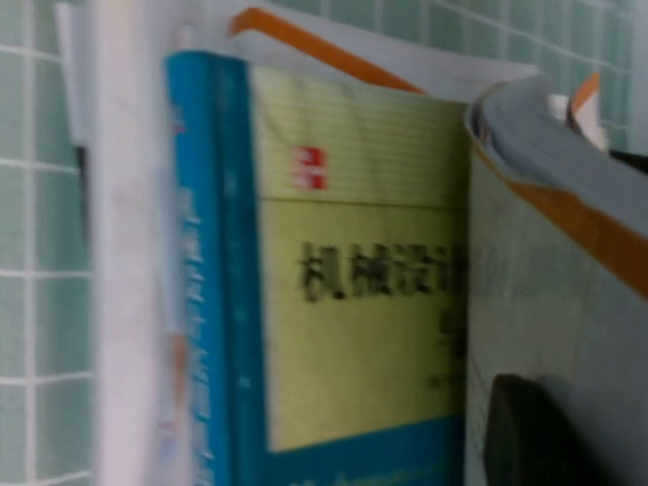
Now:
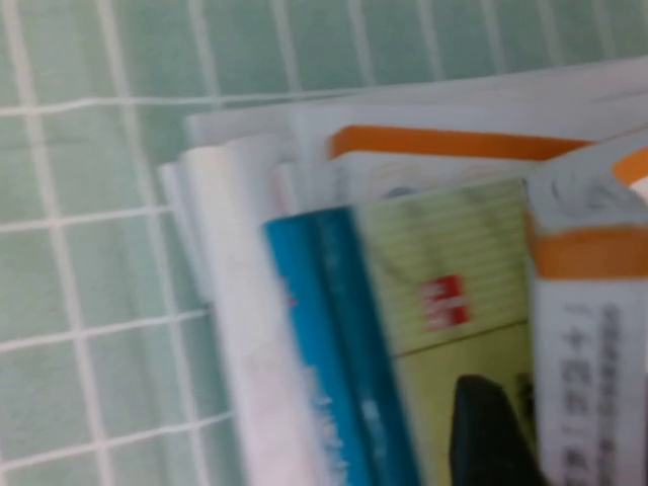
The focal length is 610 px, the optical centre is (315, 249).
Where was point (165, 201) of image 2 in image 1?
[46, 49]
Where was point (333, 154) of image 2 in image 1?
[233, 32]
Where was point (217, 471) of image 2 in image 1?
[43, 322]
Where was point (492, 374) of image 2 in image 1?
[328, 234]
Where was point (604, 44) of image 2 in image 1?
[461, 40]
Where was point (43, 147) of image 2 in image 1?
out of view
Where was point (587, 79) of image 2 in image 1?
[445, 47]
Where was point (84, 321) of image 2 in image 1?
out of view
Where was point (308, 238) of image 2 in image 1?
[207, 76]
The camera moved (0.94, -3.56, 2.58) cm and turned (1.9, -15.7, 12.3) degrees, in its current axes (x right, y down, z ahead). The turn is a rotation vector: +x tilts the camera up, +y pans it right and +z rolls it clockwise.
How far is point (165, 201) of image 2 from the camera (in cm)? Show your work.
Same point in image 1: (46, 49)
Lens distortion: small
Corrected for the turn = (46, 49) rotated by (-1.9, 15.7, -12.3) degrees = (198, 126)
Parallax in y = 126 - 201 = -75 px
Pixels from centre = 126 - 249 = -123 px
Depth = (focal length * move down - pixels from centre * move ahead) / parallax = (610 * (-3.56) - (-123) * 2.58) / (-75) = (-2171.6 - (-317.34)) / (-75) = -1854.26 / (-75) = 24.7 cm
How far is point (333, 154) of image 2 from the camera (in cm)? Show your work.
Same point in image 1: (233, 32)
Lens distortion: small
Corrected for the turn = (233, 32) rotated by (-1.9, 15.7, -12.3) degrees = (358, 60)
Parallax in y = 60 - 154 = -94 px
Pixels from centre = 60 - 249 = -189 px
Depth = (focal length * move down - pixels from centre * move ahead) / parallax = (610 * (-3.56) - (-189) * 2.58) / (-94) = (-2171.6 - (-487.62)) / (-94) = -1683.98 / (-94) = 17.9 cm
